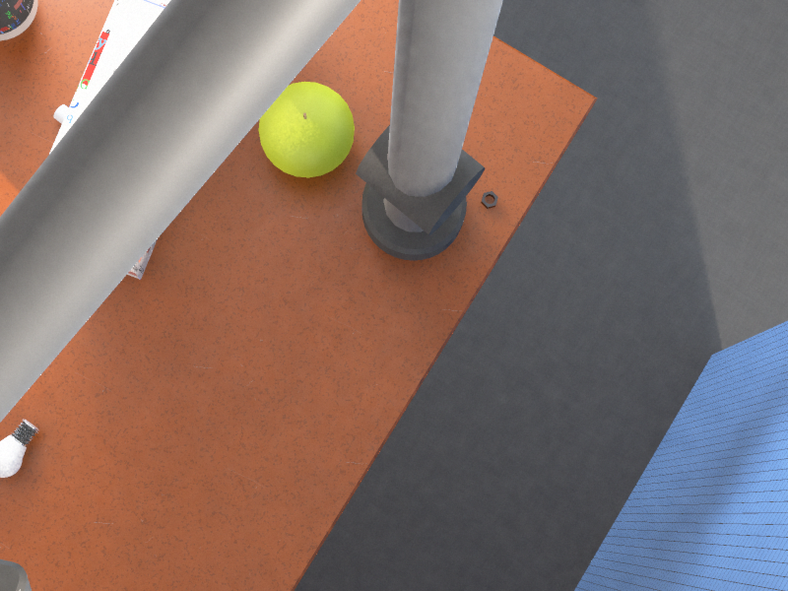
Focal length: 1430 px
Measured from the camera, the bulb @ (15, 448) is 45 inches away.
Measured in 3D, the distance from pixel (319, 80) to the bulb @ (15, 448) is 16 inches.
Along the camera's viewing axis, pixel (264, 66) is 19 inches out.
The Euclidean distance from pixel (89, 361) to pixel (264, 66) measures 29 inches.
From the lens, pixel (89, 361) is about 47 inches away.
